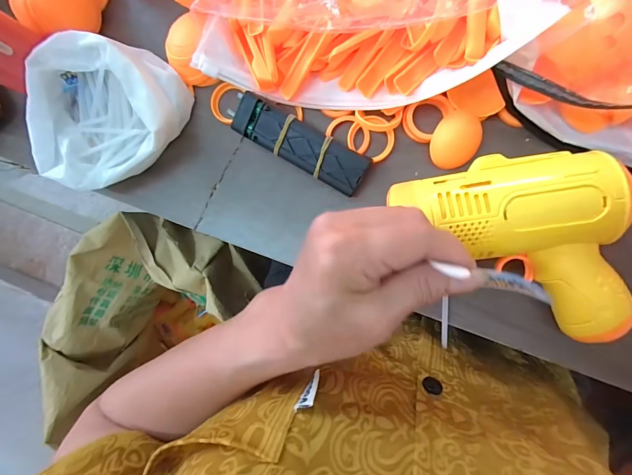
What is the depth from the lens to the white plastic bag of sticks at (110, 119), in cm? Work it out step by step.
Edge pixels: (26, 104), (193, 104)
Actual span parallel to the image plane ≈ 13.5 cm
Span in pixels = 193 − 26 = 167 px
Focal length ≈ 350 px
Depth = focal length × actual span / span in pixels = 350 × 13.5 / 167 = 28.3 cm
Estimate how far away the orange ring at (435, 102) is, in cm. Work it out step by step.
Edge pixels: (442, 94), (408, 137)
Actual span parallel to the image plane ≈ 4.0 cm
Span in pixels = √((442 − 408)² + (137 − 94)²) = 55 px
Depth = focal length × actual span / span in pixels = 350 × 4.0 / 55 = 25.5 cm
